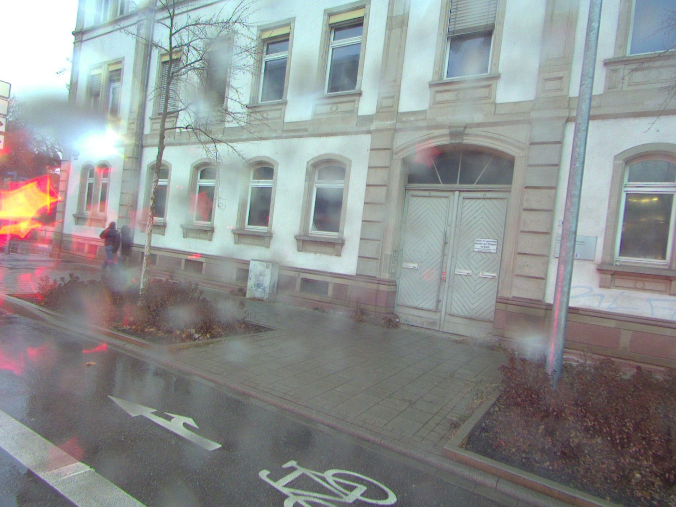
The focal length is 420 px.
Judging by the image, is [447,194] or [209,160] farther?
[209,160]

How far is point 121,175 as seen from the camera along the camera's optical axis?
15.7 metres

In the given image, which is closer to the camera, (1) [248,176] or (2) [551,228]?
(2) [551,228]

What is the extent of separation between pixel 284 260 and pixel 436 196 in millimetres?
4416

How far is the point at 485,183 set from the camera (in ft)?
30.5

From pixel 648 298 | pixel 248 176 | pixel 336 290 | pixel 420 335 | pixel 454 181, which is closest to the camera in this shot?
pixel 648 298

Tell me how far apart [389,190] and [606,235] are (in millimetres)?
4498

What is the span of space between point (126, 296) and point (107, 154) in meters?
11.6

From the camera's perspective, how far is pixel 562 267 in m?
7.95

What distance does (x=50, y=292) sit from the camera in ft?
27.1

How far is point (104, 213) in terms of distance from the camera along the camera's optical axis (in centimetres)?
1650

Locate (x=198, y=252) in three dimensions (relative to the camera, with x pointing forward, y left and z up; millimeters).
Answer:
(13409, 4484, 26)

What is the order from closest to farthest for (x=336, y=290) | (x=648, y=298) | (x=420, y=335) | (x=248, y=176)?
(x=648, y=298), (x=420, y=335), (x=336, y=290), (x=248, y=176)

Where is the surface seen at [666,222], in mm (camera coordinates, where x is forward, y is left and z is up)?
(7317, -5766, 524)

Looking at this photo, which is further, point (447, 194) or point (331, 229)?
point (331, 229)

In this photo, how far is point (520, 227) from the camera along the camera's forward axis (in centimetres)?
838

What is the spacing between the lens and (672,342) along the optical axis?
695cm

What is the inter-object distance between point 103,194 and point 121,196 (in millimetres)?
2269

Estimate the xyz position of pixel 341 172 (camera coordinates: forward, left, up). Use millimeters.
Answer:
(10967, -81, 2044)

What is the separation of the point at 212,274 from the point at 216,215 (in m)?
1.76

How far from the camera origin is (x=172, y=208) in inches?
563

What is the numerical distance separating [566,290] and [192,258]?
1066 cm

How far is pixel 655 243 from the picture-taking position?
7.39 metres
